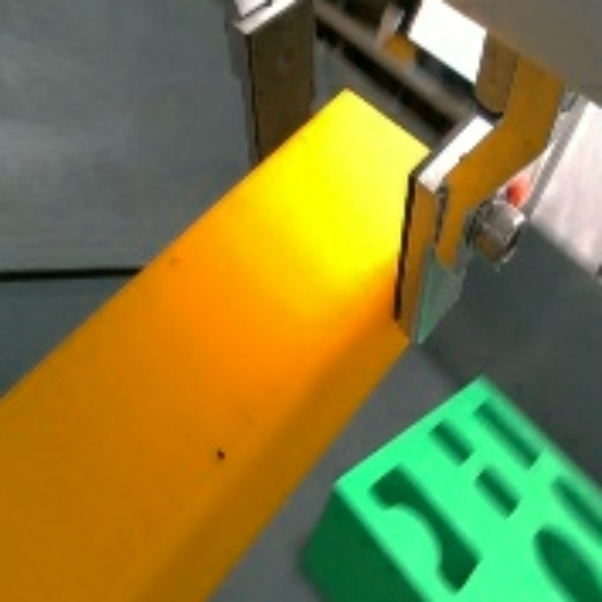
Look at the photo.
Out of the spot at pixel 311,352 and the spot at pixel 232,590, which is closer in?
spot at pixel 311,352
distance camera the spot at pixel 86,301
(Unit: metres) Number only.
0.384
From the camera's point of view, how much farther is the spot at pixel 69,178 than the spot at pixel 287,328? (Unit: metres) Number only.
0.283
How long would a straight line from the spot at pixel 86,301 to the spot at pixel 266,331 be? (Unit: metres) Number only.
0.307
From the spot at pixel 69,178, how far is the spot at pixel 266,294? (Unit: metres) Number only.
0.329
